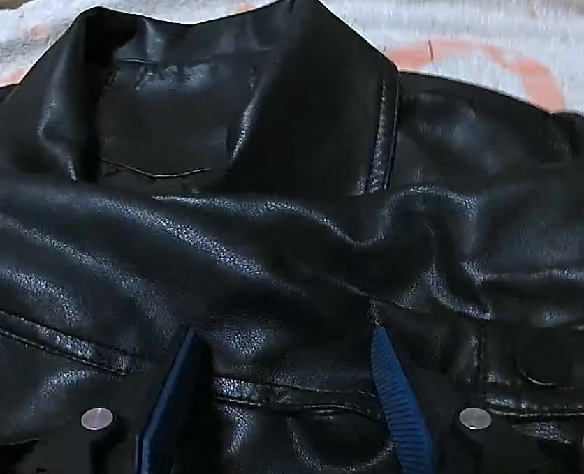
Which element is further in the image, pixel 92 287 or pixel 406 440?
pixel 92 287

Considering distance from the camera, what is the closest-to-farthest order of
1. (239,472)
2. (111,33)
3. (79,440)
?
(79,440), (239,472), (111,33)

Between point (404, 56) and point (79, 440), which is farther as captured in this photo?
point (404, 56)

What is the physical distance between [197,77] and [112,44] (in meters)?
0.062

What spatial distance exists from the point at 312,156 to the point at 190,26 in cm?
13.8

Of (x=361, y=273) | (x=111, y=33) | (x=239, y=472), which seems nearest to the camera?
(x=239, y=472)

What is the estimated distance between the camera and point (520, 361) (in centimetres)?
9.6

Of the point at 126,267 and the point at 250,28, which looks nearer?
the point at 126,267

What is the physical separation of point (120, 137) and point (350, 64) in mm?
100

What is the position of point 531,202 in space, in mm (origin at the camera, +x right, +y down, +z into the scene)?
(71, -10, 112)

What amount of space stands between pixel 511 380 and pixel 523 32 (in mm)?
227

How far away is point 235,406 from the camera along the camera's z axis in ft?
0.317

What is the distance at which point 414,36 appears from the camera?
0.707 feet

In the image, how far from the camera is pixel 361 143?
0.149m

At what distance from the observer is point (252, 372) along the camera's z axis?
100mm

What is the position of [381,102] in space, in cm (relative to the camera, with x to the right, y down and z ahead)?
(3.5, -5.2, 15.7)

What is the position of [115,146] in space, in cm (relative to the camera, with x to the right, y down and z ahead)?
(-7.3, -3.8, 16.4)

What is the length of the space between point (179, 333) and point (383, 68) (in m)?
0.133

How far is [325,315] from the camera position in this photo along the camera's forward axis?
4.12 inches

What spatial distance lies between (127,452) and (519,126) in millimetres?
177

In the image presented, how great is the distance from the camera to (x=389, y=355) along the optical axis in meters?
0.094

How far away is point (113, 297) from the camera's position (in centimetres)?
10.3

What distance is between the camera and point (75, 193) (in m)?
0.110
